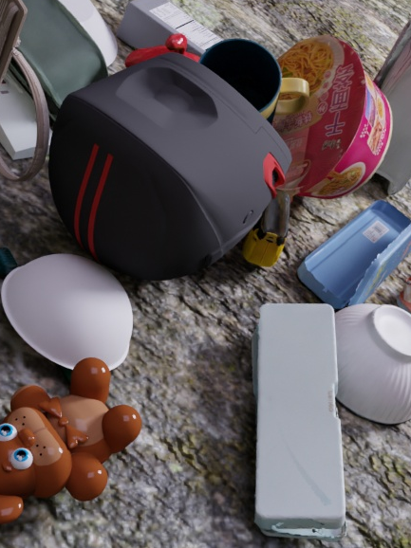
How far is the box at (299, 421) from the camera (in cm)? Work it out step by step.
Edges: (298, 303), (301, 538)
Physical span ~ 18.6 cm
Span in the image = sqrt((301 - 298)**2 + (538 - 303)**2) = 235 px
Focal length ~ 870 px
Depth = focal length * physical span / span in the image = 870 * 18.6 / 235 = 68.9 cm
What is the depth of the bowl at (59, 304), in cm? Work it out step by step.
Edges: (3, 309), (132, 309)
Physical span ~ 9.9 cm
Span in the image = 132 - 3 = 129 px
Depth = focal length * physical span / span in the image = 870 * 9.9 / 129 = 66.8 cm
